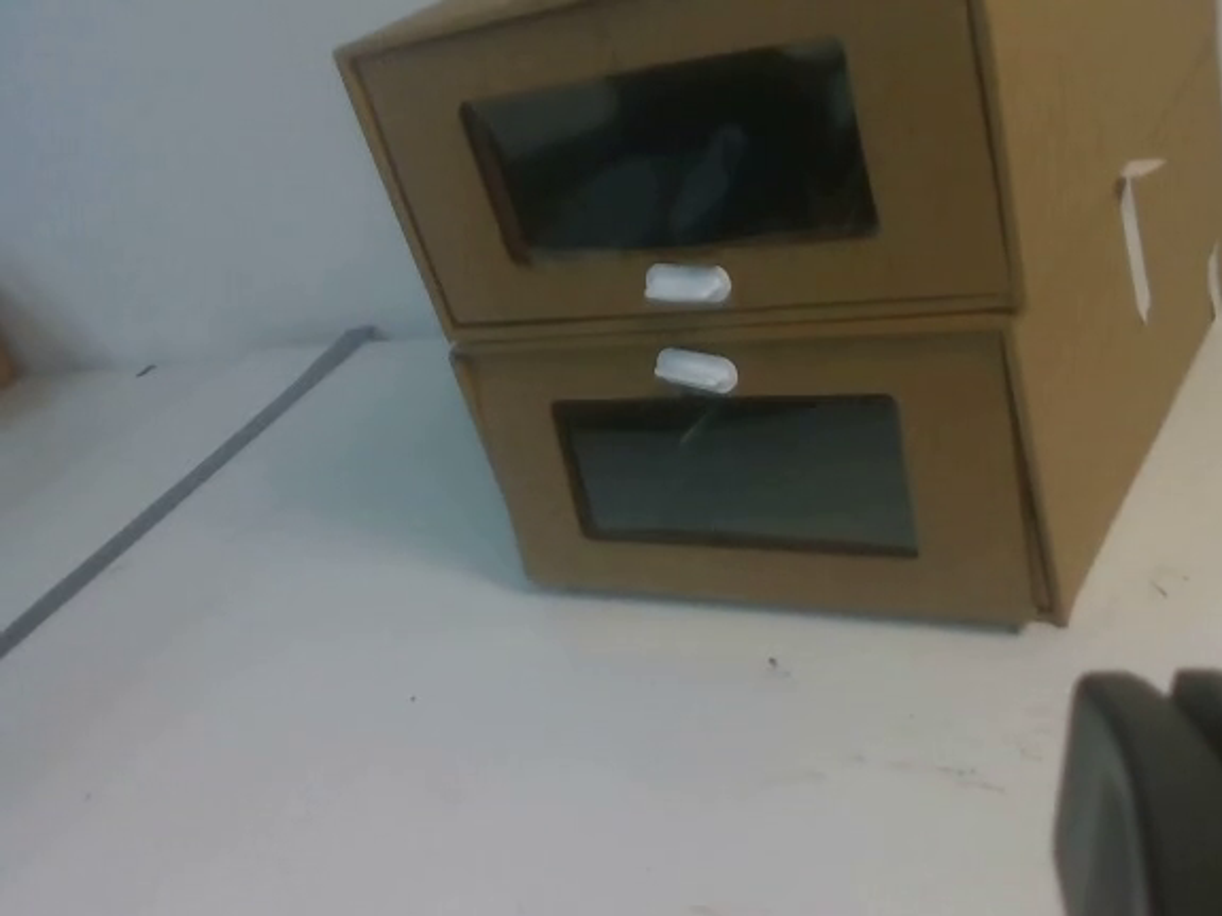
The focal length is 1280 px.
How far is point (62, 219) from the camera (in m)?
1.30
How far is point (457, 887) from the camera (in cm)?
50.5
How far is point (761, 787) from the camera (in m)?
0.50
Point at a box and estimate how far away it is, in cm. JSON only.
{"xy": [914, 234], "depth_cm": 45.9}
